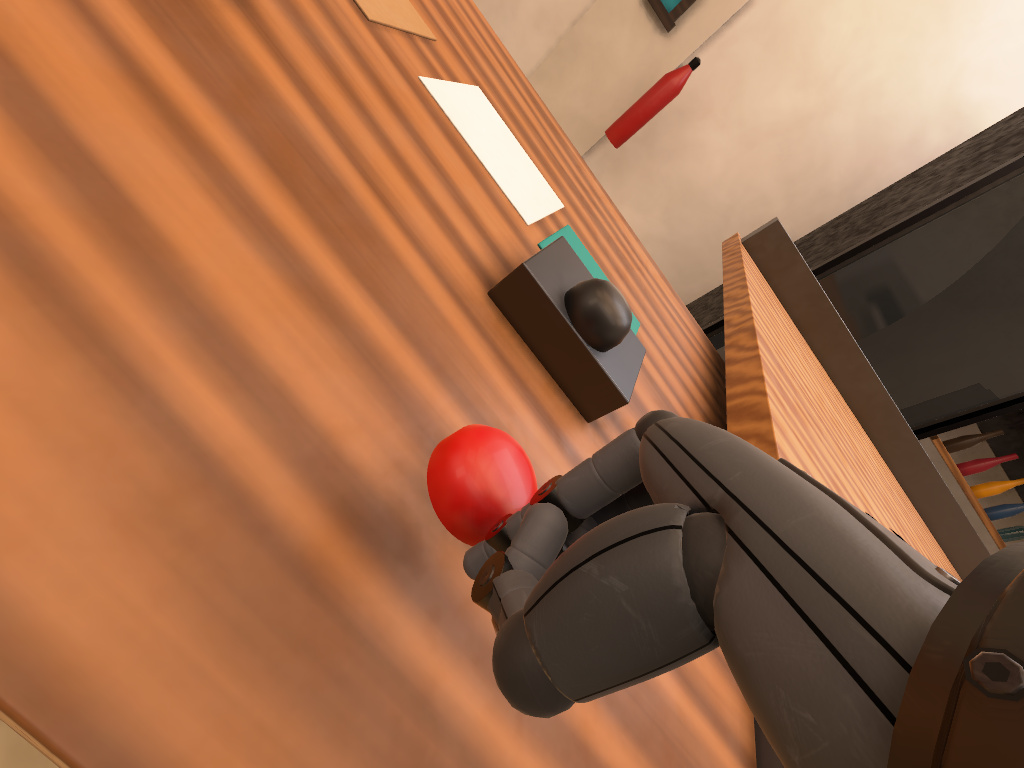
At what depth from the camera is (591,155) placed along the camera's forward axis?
2.805 meters

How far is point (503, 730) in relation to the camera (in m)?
0.191

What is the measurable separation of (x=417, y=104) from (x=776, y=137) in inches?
108.60

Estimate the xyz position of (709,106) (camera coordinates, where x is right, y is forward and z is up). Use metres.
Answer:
(1.091, 2.473, 1.533)

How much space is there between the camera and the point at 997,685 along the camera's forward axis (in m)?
0.035

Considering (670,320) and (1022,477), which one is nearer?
(670,320)

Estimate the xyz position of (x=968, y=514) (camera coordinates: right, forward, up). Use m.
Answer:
(3.013, 2.955, -0.861)

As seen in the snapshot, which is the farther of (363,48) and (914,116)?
(914,116)

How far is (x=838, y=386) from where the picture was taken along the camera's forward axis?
4.305ft

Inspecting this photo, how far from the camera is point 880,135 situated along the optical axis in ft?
7.448

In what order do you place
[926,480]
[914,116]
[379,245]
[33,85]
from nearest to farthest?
[33,85] < [379,245] < [926,480] < [914,116]

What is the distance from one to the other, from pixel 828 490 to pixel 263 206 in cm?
25.6

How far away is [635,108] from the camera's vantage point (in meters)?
2.343

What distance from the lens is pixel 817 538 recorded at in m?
0.062

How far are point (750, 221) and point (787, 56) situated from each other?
79.5 cm

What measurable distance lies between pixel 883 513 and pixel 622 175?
2523mm

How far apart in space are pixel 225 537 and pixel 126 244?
11.8cm

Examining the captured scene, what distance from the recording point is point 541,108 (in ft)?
2.260

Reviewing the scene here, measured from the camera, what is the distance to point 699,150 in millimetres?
2583

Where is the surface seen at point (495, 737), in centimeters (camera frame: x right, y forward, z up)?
(-0.7, 18.7, -14.7)

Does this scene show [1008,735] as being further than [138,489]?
No

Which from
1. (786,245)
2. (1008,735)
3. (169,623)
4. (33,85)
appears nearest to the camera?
(1008,735)

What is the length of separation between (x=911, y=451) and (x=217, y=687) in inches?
68.43
